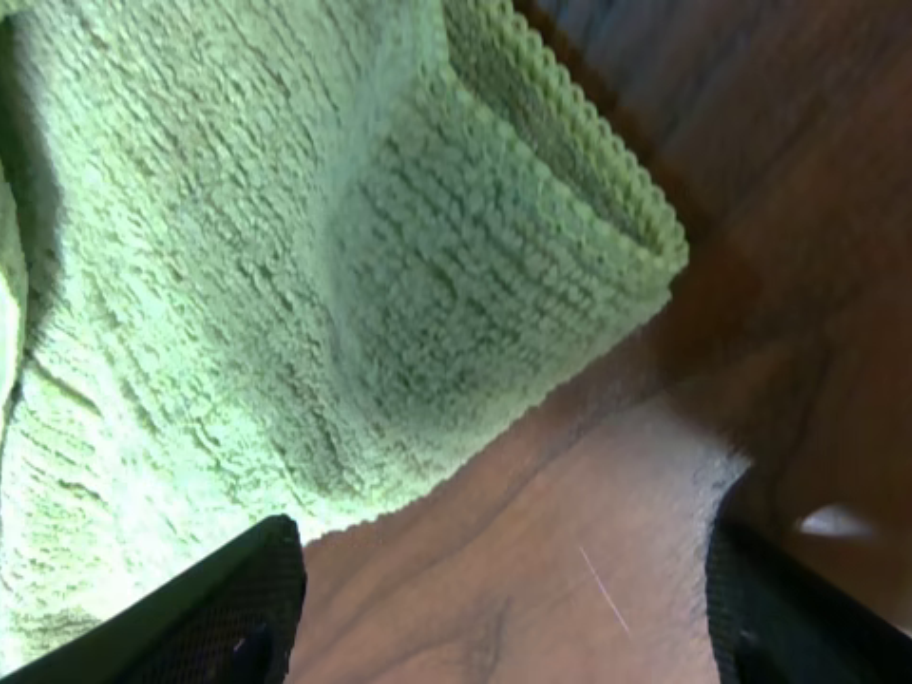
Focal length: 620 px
Prompt: What offset, measured in the gripper's frame, separates the fingertips from the cloth at [352, 238]?
Response: The TCP reaches the cloth at [352, 238] after a tool-frame translation of 2.2cm left, 4.7cm up and 1.7cm forward.

